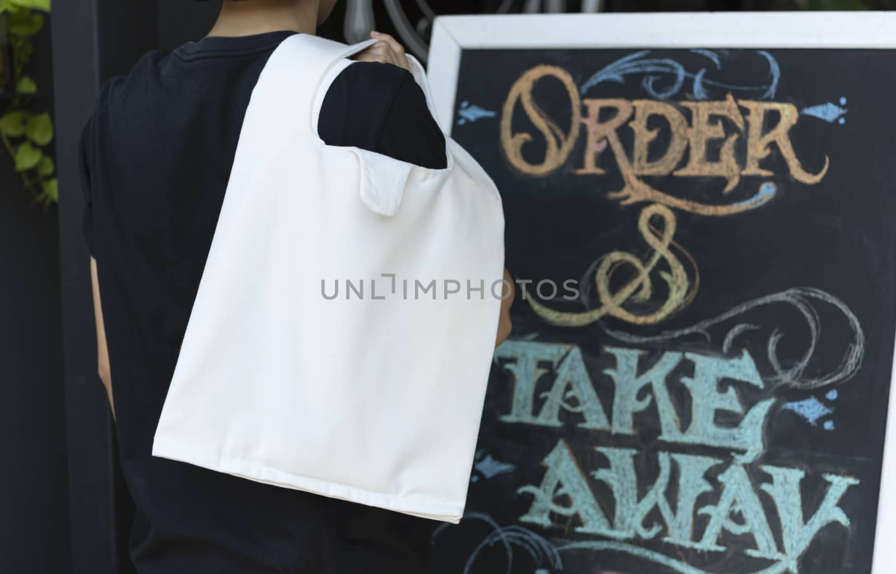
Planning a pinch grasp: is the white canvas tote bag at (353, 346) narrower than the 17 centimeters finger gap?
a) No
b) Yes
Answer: a
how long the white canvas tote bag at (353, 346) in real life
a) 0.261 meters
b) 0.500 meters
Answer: b
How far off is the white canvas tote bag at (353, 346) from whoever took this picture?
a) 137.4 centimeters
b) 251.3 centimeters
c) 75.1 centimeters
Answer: a
